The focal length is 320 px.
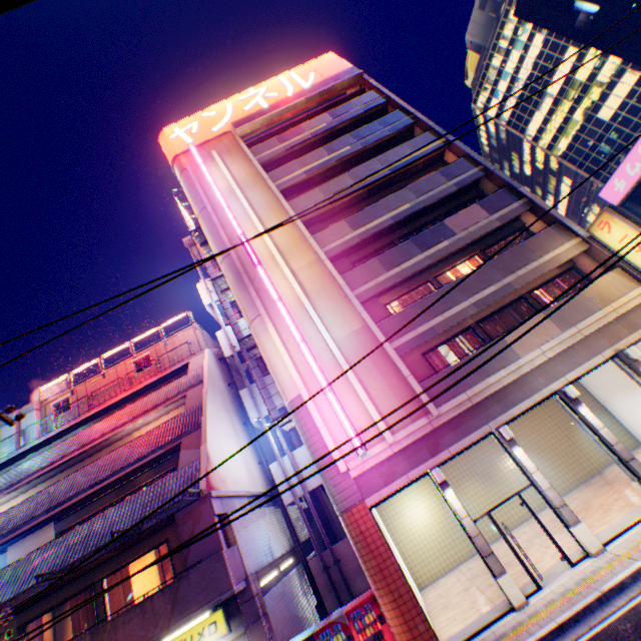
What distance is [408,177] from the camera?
19.9 meters

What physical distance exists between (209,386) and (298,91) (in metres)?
22.3

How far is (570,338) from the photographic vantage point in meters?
12.6

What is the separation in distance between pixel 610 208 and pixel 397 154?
10.8 m

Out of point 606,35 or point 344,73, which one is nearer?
point 344,73

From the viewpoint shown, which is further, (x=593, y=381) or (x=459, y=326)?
(x=593, y=381)

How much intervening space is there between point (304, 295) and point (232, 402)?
9.26 m

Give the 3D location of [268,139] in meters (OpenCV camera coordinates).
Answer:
(-3.78, -13.26, 23.50)

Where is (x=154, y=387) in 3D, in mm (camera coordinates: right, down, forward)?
(-11233, 4513, 21719)

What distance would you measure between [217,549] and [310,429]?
4919 millimetres

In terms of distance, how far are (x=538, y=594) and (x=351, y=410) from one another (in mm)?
7687

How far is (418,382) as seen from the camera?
12742mm

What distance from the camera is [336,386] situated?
13320 mm

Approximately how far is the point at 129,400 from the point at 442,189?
23329 millimetres

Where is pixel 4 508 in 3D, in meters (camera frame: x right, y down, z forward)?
(-17.41, 10.35, 17.66)

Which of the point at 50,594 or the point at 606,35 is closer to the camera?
the point at 50,594

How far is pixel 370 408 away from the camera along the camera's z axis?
12.4m

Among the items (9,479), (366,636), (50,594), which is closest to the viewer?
(366,636)

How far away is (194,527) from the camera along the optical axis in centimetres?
1103

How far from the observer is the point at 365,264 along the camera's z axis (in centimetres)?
1573

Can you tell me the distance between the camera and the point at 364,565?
422 inches

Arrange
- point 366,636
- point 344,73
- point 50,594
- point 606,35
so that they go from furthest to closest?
1. point 606,35
2. point 344,73
3. point 50,594
4. point 366,636

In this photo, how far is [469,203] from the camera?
18.6m
